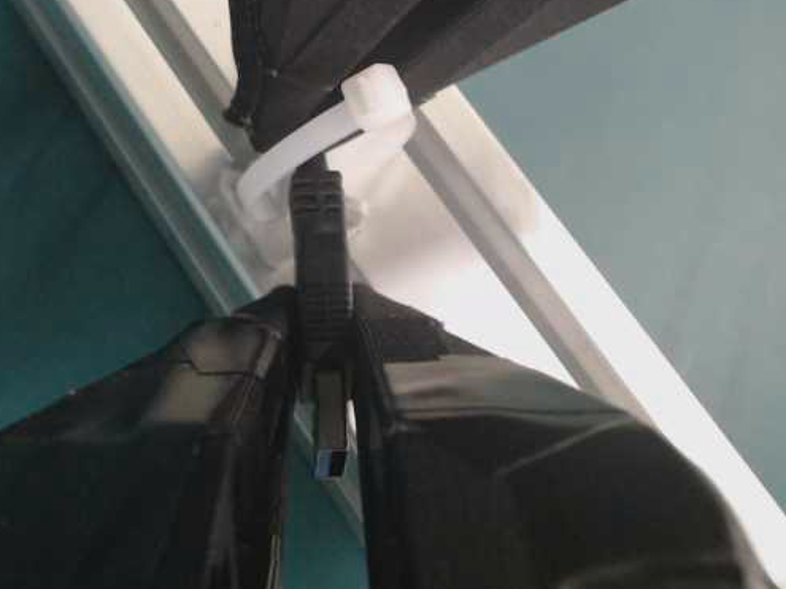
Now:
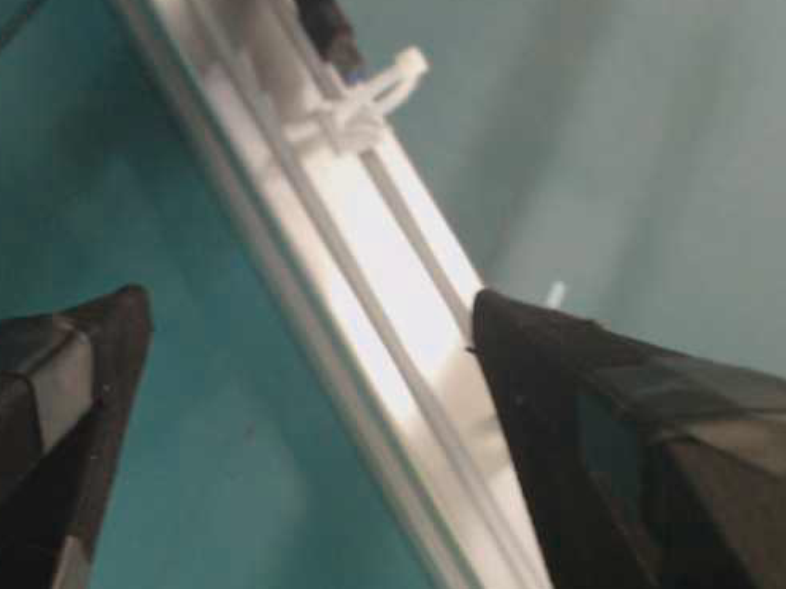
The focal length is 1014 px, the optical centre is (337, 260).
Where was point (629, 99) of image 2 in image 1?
out of view
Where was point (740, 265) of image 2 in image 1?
out of view
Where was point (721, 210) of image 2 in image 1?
out of view
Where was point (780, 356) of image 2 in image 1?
out of view
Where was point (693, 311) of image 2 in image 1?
out of view
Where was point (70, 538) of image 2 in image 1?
on the gripper
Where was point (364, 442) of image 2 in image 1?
out of view
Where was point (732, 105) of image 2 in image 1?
out of view
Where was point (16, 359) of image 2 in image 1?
on the gripper
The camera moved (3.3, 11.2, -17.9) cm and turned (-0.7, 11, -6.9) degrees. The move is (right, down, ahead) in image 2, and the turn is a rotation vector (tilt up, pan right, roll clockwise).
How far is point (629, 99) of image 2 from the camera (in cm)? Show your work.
Match in image 1: out of view, so can't triangulate
Depth by eye: about 44.7 cm
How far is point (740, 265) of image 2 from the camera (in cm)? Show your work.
Match in image 1: out of view, so can't triangulate
Depth by eye: about 44.0 cm
